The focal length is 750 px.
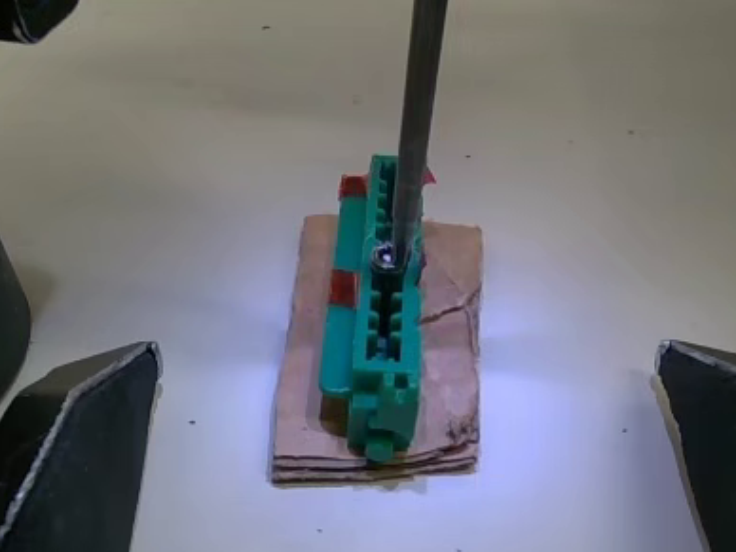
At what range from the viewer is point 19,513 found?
6.0 centimetres

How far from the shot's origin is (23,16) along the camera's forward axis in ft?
0.23

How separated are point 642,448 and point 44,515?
2.92 inches

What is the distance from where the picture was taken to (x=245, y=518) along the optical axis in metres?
0.09

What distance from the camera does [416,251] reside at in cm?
10.0

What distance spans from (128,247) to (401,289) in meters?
0.05

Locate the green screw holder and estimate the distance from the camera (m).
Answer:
(382, 302), 0.100 m

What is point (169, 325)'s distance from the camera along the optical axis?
0.11 m

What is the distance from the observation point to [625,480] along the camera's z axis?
9.6 cm

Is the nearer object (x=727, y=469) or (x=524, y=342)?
(x=727, y=469)

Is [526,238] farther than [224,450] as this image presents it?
Yes

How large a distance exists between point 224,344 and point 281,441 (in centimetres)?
2.1

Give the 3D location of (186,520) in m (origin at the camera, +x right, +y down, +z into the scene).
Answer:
(-0.022, 0.030, 0.090)

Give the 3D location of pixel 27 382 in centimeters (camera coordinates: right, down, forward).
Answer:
(-4.9, 1.5, 10.7)

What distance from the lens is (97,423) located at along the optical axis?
0.08m

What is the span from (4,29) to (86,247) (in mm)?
57

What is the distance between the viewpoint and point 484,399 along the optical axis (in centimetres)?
10.5
